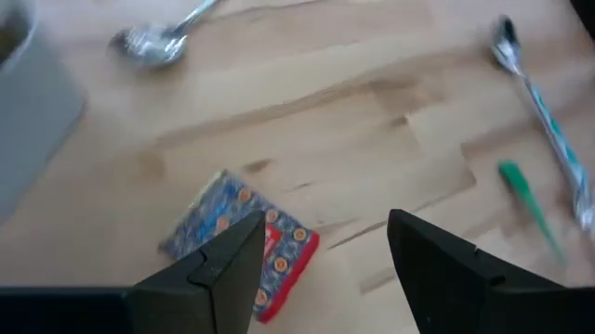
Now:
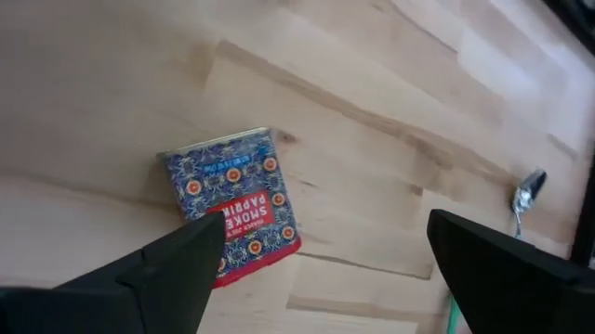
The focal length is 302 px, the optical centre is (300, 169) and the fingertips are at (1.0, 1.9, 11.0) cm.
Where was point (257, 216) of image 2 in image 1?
[267, 239]
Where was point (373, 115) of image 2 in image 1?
[314, 95]
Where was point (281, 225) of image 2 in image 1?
[290, 233]
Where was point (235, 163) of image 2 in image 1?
[217, 213]
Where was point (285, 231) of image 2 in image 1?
[297, 235]
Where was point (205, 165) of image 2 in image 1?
[196, 232]
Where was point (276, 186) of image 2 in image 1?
[262, 206]
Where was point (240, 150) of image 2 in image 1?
[213, 202]
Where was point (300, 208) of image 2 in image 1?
[310, 209]
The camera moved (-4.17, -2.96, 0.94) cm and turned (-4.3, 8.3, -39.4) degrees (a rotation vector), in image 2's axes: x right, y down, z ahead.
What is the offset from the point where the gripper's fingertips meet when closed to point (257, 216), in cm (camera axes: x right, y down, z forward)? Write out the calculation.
In image 1: (267, 239)
Lens distortion: small
Corrected for the turn = (267, 239) rotated by (4.3, -8.3, 39.4) degrees = (195, 167)
Shift in x = 195 - 257 = -62 px
Pixels from centre = 195 - 300 = -105 px
Depth = (focal length * move right - pixels from centre * move ahead) / shift = (302 * (-4.17) - (-105) * 0.94) / (-62) = (-1259.34 - (-98.7)) / (-62) = -1160.64 / (-62) = 18.7 cm
Right of the camera = (x - centre x) * depth / focal length = (257 - 300) * 18.7 / 302 = -2.7 cm
Down from the camera = (y - centre y) * depth / focal length = (216 - 169) * 18.7 / 302 = 2.9 cm
From the fingertips = (right, down, depth) - fingertips = (-2.7, 2.9, 18.7) - (1.0, 1.9, 11.0) = (-3.7, 1.0, 7.7) cm
Between the fingers? no
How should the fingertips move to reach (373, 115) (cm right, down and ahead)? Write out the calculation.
In image 1: (314, 95)
Lens distortion: small
Corrected for the turn = (314, 95) rotated by (4.3, -8.3, 39.4) degrees = (325, 85)
Shift in x = 325 - 373 = -48 px
Pixels from centre = 325 - 300 = 25 px
Depth = (focal length * move right - pixels from centre * move ahead) / shift = (302 * (-4.17) - 25 * 0.94) / (-48) = (-1259.34 - 23.5) / (-48) = -1282.84 / (-48) = 26.7 cm
Right of the camera = (x - centre x) * depth / focal length = (373 - 300) * 26.7 / 302 = 6.5 cm
Down from the camera = (y - centre y) * depth / focal length = (115 - 169) * 26.7 / 302 = -4.8 cm
From the fingertips = (right, down, depth) - fingertips = (6.5, -4.8, 26.7) - (1.0, 1.9, 11.0) = (5.5, -6.7, 15.7) cm
Between the fingers? no
